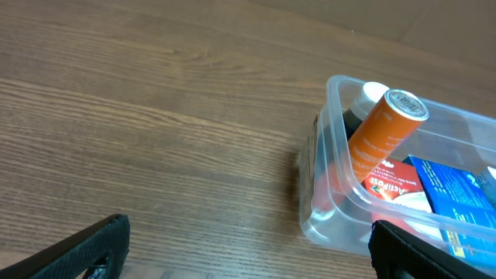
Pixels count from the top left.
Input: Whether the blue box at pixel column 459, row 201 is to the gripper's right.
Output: Yes.
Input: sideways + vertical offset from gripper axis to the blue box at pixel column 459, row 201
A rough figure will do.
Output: 8 in right / 4 in down.
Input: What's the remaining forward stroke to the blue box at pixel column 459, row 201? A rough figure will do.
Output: About 5 in.
